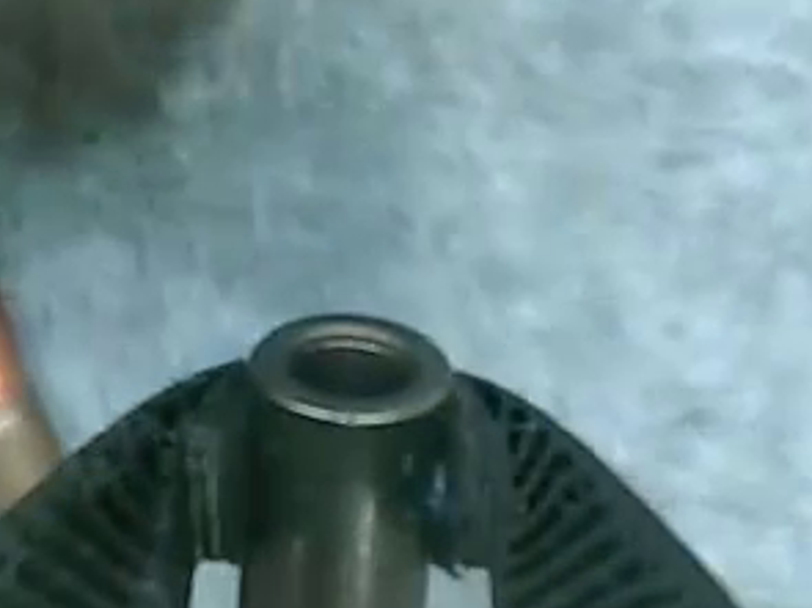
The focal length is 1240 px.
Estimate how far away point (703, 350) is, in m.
0.140
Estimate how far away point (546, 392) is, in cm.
14.3
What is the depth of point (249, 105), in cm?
13.8
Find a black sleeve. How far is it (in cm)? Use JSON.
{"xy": [328, 581], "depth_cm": 11.2}
